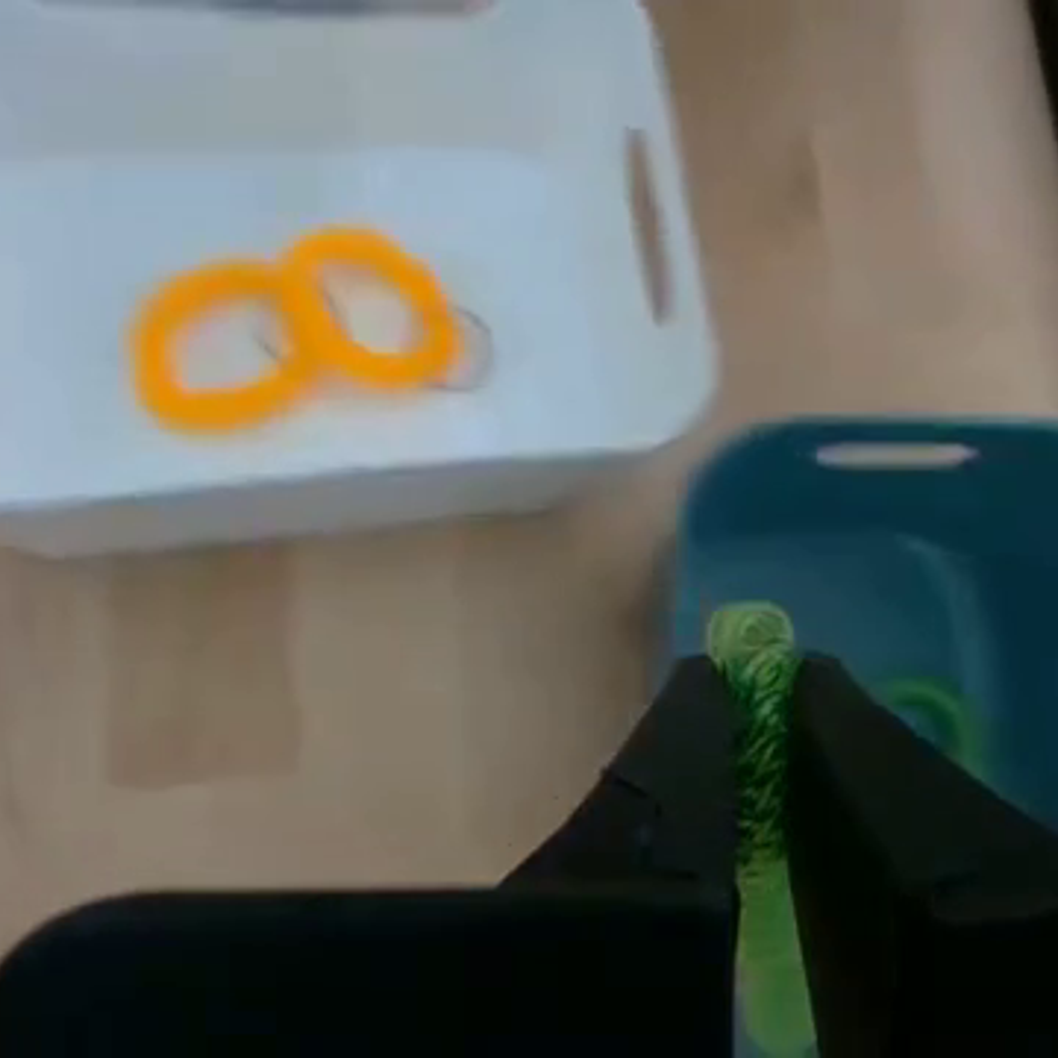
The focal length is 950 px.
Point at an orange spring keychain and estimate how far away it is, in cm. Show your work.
Pixel: (283, 283)
Opposite edges: (136, 362), (443, 293)
Size in pixels = √((443 − 136)² + (362 − 293)²) = 315 px
True size ≈ 8.8 cm
Distance = focal length × true size ÷ size in pixels = 950 × 8.8 ÷ 315 = 26.5 cm
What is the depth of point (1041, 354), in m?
0.357
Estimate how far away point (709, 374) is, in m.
0.229
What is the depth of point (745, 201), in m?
0.338
